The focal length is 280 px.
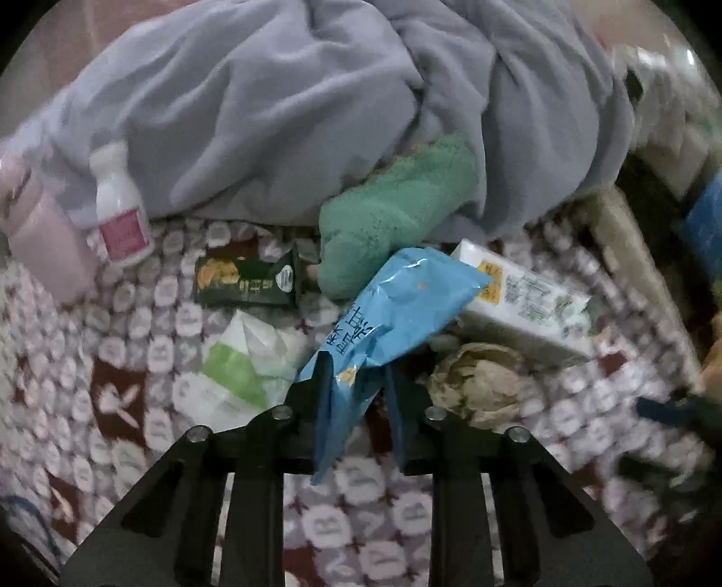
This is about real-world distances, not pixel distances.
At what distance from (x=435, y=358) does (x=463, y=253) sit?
2.60 inches

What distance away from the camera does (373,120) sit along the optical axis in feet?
0.465

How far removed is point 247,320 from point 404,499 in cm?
14.2

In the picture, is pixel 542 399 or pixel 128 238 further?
pixel 128 238

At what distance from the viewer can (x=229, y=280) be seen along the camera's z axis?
17.6 centimetres

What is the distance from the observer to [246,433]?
69 mm

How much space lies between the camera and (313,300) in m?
0.187

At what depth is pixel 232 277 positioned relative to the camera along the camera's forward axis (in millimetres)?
177

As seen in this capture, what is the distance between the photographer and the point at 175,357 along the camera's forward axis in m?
0.161

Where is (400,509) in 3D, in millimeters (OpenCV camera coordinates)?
(24, 118, 119)

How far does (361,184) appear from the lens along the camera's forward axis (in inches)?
6.65

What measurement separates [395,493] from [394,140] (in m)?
0.207

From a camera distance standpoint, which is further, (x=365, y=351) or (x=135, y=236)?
(x=135, y=236)

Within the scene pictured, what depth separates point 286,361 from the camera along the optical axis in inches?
5.97

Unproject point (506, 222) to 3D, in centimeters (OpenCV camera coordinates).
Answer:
(12.0, -5.8, 19.5)

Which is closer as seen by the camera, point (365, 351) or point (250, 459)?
point (250, 459)

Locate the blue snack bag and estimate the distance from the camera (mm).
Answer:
[397, 294], 120 mm

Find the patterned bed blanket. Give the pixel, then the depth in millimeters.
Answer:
(149,343), 163 millimeters

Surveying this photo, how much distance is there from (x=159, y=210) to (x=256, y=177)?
111 mm
